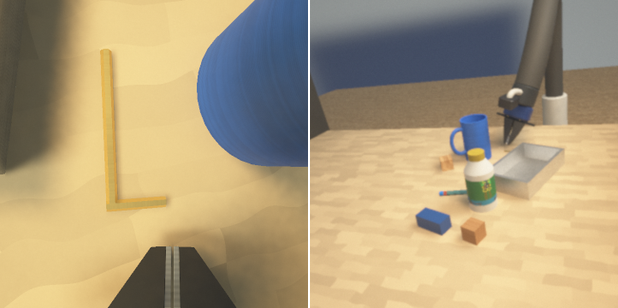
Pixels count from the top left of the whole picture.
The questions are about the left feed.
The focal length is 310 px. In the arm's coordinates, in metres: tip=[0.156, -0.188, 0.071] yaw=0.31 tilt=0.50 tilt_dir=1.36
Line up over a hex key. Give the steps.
Hex key: at (111, 146)
Where the gripper would land: (164, 242)
Gap right in the picture ≈ -0.022 m
Gap up in the picture ≈ 0.039 m
Picture right, in the arm's axes = (cos(yaw), sin(yaw)) = (cos(0.31), sin(0.31)) = (0.952, 0.305)
Picture up, in the arm's axes = (-sin(yaw), cos(yaw)) = (-0.305, 0.952)
Move = gap right * picture right + gap up * picture up = -0.022 * (0.952, 0.305) + 0.039 * (-0.305, 0.952) = (-0.033, 0.030) m
New position = tip + move = (0.156, -0.188) + (-0.033, 0.030) = (0.123, -0.158) m
Length of the move = sqrt((-0.033)^2 + 0.030^2) = 0.045 m
Already lined up (within 0.02 m)? 0.045 >= 0.02, so no
